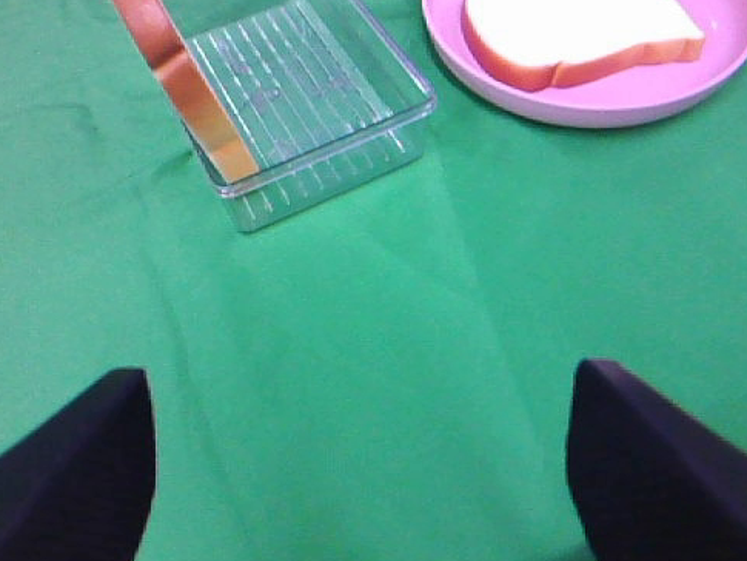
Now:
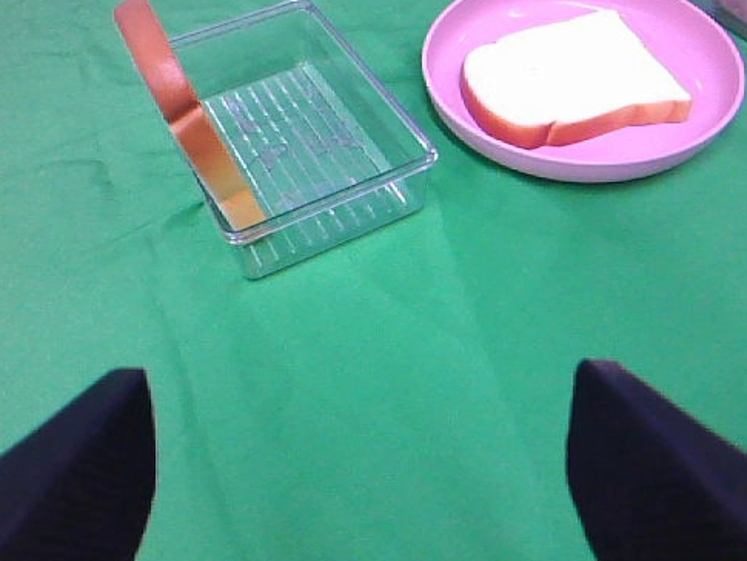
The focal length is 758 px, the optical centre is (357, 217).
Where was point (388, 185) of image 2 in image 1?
[387, 133]
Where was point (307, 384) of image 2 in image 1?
[304, 342]
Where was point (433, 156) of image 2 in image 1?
[433, 101]
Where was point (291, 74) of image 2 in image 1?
[284, 10]
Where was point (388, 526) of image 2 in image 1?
[387, 486]
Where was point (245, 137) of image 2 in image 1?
[236, 79]
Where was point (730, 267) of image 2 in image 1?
[740, 217]
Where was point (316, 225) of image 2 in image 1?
[312, 176]
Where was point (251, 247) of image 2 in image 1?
[244, 199]
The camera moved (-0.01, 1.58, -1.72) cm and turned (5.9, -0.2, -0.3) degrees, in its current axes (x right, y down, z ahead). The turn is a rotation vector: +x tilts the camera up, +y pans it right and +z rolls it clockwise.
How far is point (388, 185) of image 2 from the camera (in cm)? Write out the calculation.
Match in image 1: (387, 133)
Lens distortion: small
With the camera's turn undone = (387, 133) rotated by (-5.9, 0.2, 0.3) degrees = (390, 212)
Shift in y = 212 - 185 = 27 px
Pixels from centre = 212 - 217 = -5 px
Depth = (focal length * move down - pixels from centre * move ahead) / shift = (758 * 1.58 - (-5) * (-1.72)) / 27 = (1197.64 - 8.6) / 27 = 1189.04 / 27 = 44.0 cm
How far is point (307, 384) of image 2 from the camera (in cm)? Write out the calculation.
Match in image 1: (304, 342)
Lens distortion: small
With the camera's turn undone = (304, 342) rotated by (-5.9, 0.2, 0.3) degrees = (305, 424)
Shift in y = 424 - 384 = 40 px
Pixels from centre = 424 - 217 = 207 px
Depth = (focal length * move down - pixels from centre * move ahead) / shift = (758 * 1.58 - 207 * (-1.72)) / 40 = (1197.64 - (-356.04)) / 40 = 1553.68 / 40 = 38.8 cm
